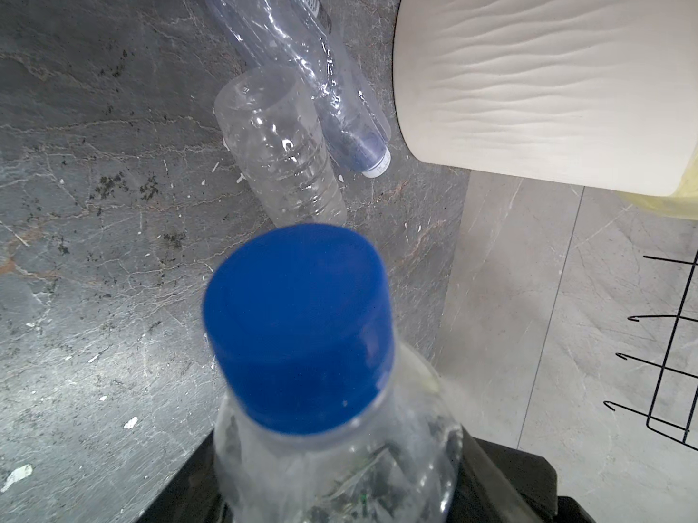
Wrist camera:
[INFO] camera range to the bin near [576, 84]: 25 centimeters
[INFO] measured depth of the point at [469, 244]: 69 centimeters
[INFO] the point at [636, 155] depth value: 26 centimeters
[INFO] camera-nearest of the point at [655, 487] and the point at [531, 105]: the point at [531, 105]
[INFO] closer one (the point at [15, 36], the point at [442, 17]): the point at [15, 36]
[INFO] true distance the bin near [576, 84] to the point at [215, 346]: 31 centimeters
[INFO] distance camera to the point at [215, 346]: 7 centimeters
